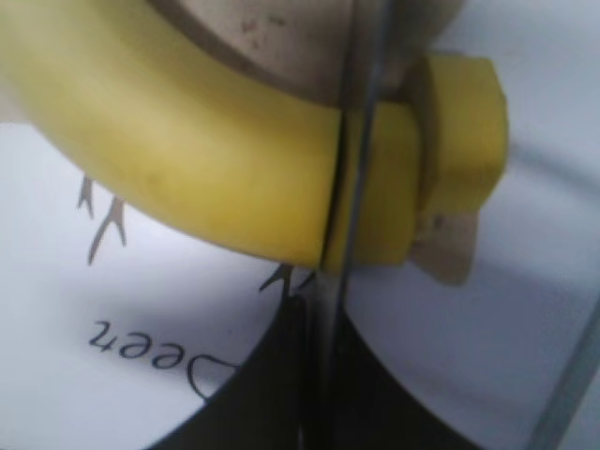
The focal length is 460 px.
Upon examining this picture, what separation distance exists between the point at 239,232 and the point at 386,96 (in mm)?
45

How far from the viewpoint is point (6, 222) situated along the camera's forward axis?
107 mm

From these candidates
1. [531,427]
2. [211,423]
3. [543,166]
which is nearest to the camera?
[211,423]

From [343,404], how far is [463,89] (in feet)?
0.174

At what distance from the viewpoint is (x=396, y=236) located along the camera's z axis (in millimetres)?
80

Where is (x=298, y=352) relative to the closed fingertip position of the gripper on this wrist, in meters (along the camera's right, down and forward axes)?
(-0.003, -0.005, -0.030)

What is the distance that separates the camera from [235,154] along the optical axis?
0.072 meters

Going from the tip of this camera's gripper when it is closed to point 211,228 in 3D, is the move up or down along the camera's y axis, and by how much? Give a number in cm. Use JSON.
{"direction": "up", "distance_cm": 3.0}

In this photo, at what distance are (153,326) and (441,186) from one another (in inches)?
3.12

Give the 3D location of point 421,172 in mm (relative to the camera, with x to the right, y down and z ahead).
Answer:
(19, -6, 76)

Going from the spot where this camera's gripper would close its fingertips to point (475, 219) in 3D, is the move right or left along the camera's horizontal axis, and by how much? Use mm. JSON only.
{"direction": "right", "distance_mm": 38}

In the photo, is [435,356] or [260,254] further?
[435,356]

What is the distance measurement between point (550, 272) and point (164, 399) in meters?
0.103

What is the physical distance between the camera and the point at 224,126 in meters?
0.072

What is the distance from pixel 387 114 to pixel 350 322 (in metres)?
0.048

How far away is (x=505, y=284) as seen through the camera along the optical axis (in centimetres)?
11.4

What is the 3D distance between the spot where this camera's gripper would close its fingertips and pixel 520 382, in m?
0.057

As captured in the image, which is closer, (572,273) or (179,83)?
(179,83)

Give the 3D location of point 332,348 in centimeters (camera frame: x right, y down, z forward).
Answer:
(0.6, 2.7, 9.0)

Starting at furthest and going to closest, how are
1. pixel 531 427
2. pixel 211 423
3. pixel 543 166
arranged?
pixel 531 427, pixel 543 166, pixel 211 423

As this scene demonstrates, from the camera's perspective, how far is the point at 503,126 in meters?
0.072

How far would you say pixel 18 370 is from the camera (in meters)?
0.117

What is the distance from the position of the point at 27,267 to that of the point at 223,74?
0.237 ft

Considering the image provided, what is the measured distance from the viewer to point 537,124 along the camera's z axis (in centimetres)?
10.3

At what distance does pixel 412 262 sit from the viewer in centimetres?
11.1

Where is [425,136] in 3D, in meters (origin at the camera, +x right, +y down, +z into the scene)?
(0.020, -0.012, 0.075)

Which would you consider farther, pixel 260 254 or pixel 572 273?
pixel 572 273
